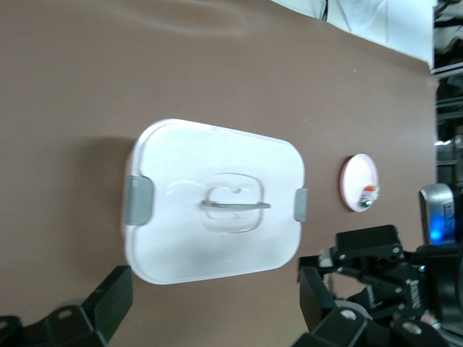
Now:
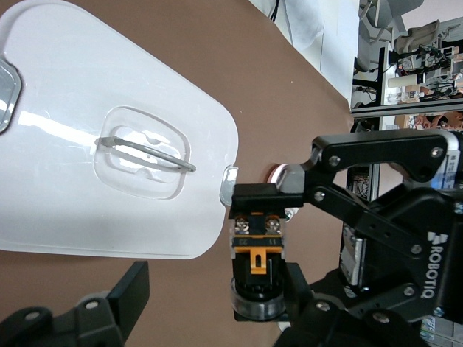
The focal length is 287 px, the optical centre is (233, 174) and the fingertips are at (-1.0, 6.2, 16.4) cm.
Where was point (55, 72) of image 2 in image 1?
[168, 170]
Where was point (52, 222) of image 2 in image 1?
[184, 264]
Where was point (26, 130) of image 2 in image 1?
[160, 213]
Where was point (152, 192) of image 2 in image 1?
[241, 227]
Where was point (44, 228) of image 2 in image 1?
[180, 269]
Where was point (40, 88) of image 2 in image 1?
[162, 184]
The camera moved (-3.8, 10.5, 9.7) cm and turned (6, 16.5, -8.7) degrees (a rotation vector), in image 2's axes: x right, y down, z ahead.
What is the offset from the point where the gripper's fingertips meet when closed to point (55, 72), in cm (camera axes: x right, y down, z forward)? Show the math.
Match in image 1: (168, 170)
Lens distortion: small
With the camera's turn undone = (168, 170) rotated by (-6, -16.5, 8.7) degrees = (71, 184)
Disparity in y = 184 − 72 = 112 px
Pixels from centre = 184 − 174 = 10 px
Depth = (focal length × move down − pixels from centre × move ahead) ÷ disparity = (287 × 10.5 − 10 × 9.7) ÷ 112 = (3013.5 − 97) ÷ 112 = 2916.5 ÷ 112 = 26.0 cm
Right of the camera ≈ -16.4 cm
Down from the camera ≈ -9.4 cm
From the fingertips = (right, down, depth) − fingertips = (-16.4, -9.4, 26.0) − (-1.0, 6.2, 16.4) = (-15.4, -15.6, 9.6) cm
Between the fingers? no
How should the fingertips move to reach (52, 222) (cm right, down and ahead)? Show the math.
Match in image 1: (184, 264)
Lens distortion: small
With the camera's turn undone = (184, 264) rotated by (-6, -16.5, 8.7) degrees = (70, 294)
Disparity in y = 294 − 222 = 72 px
Pixels from centre = 294 − 174 = 120 px
Depth = (focal length × move down − pixels from centre × move ahead) ÷ disparity = (287 × 10.5 − 120 × 9.7) ÷ 72 = (3013.5 − 1164) ÷ 72 = 1849.5 ÷ 72 = 25.7 cm
Right of the camera ≈ -16.4 cm
Down from the camera ≈ 4.3 cm
From the fingertips = (right, down, depth) − fingertips = (-16.4, 4.3, 25.7) − (-1.0, 6.2, 16.4) = (-15.4, -1.9, 9.3) cm
Between the fingers? no
